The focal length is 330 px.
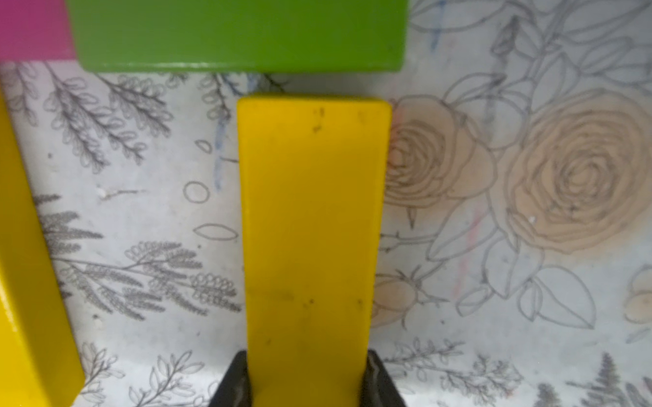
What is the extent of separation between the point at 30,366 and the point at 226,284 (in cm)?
5.4

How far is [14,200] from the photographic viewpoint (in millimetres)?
76

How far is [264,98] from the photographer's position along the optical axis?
0.063 metres

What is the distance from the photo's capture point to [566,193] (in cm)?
8.6

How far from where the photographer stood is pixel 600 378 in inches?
4.29

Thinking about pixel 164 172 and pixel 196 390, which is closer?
pixel 164 172

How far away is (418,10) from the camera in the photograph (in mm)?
69

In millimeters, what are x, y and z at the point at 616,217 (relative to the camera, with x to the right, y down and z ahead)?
(73, 3, 89)

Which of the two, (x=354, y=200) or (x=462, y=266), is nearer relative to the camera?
(x=354, y=200)

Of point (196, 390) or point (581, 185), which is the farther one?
point (196, 390)

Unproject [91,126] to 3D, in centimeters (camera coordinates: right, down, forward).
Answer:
(-5.7, -1.8, 7.6)

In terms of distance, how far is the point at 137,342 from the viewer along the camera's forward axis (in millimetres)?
100

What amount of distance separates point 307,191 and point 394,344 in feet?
0.191

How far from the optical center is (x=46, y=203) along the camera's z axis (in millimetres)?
82

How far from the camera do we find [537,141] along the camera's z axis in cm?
8.1

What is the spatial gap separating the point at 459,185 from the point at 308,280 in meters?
0.043

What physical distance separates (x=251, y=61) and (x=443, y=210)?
5.8 centimetres

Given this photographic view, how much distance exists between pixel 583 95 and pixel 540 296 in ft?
0.168

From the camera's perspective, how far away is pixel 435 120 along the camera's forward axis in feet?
0.256

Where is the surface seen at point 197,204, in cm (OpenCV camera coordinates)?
(-3.4, 0.0, 8.4)

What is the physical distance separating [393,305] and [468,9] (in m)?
0.072
